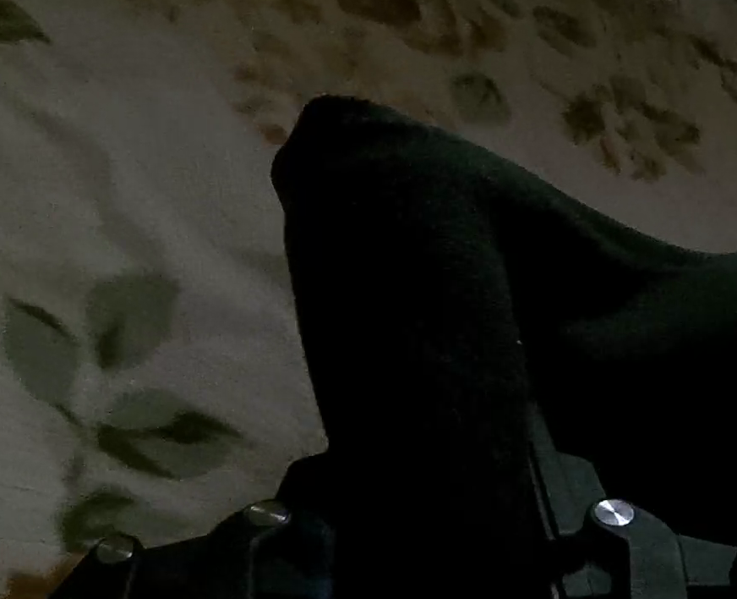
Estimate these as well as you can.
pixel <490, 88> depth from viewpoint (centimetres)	32.1
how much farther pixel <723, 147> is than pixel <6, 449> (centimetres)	22.1
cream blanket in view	yep
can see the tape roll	nope
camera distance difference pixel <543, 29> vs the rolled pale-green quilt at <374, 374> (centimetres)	not in this picture
